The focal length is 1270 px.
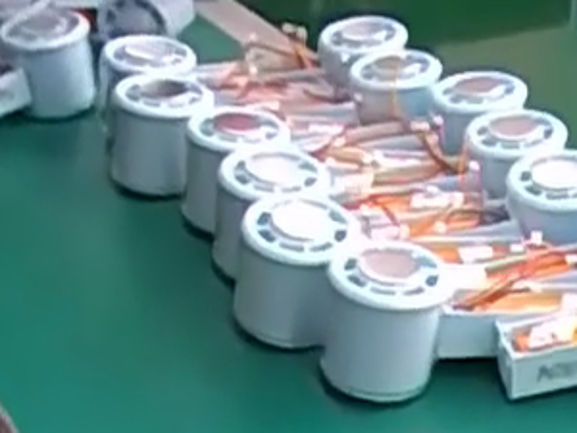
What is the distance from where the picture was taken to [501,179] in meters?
0.675

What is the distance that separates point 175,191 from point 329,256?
192mm

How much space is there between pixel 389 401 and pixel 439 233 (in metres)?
0.098

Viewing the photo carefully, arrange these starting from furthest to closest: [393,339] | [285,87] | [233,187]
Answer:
1. [285,87]
2. [233,187]
3. [393,339]

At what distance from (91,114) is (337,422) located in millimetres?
344

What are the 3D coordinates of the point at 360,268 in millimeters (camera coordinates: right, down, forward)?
(34, 24, 593)

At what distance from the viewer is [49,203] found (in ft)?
2.713

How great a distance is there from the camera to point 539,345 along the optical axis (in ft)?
1.938

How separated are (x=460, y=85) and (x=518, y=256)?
0.553 feet

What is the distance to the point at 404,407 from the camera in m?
0.591

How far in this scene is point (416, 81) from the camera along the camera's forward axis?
787 mm

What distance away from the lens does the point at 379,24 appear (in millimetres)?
830

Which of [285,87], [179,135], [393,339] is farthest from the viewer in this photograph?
[285,87]

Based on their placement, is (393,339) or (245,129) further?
(245,129)

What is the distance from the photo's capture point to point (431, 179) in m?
0.715

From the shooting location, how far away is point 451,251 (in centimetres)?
64.8

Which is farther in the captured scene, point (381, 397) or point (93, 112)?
point (93, 112)

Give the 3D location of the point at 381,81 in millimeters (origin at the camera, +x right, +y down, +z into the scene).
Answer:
(58, -84, 784)

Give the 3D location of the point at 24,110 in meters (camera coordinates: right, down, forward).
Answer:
(-0.180, -0.073, 0.896)

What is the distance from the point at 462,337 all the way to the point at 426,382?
2.8 centimetres

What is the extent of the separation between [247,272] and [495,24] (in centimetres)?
53.1

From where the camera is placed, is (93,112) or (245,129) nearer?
(245,129)

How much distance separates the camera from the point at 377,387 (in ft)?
1.964
